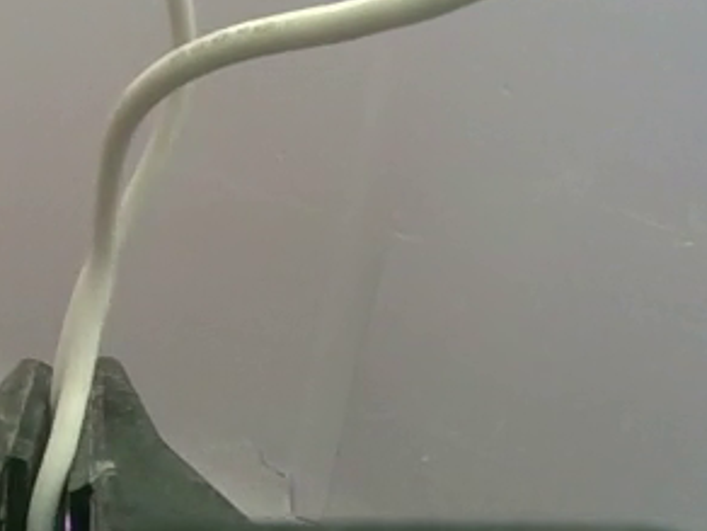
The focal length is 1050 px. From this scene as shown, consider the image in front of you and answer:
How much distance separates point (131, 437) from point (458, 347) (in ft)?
1.967

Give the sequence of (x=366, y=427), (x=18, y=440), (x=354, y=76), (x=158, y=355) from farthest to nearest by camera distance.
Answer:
(x=158, y=355)
(x=366, y=427)
(x=354, y=76)
(x=18, y=440)

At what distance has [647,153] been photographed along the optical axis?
24.72 inches

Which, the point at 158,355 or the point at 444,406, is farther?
the point at 158,355

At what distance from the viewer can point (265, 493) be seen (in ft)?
2.593

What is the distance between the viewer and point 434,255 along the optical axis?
0.693 metres

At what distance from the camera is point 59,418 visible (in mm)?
119

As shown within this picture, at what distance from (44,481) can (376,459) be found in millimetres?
645

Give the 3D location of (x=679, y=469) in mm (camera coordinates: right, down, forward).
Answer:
(179, 116, 656)

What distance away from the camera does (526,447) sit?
2.278ft

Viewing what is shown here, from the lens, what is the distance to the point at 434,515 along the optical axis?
73.3cm

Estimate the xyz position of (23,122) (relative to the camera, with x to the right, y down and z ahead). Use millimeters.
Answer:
(-264, -115, 809)

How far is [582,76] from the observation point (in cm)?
63.2

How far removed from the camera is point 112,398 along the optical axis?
11.9cm

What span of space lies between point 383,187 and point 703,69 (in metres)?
0.194

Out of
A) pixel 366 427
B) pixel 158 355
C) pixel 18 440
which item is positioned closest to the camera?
pixel 18 440

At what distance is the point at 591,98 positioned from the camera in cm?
63.4

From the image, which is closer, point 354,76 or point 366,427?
point 354,76

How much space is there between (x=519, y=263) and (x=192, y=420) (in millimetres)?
286

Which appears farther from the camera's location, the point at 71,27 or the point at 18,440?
the point at 71,27

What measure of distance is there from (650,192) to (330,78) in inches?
8.04

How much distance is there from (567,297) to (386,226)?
11.9 centimetres

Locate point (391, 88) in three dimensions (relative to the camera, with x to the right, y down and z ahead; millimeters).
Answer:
(20, -111, 681)
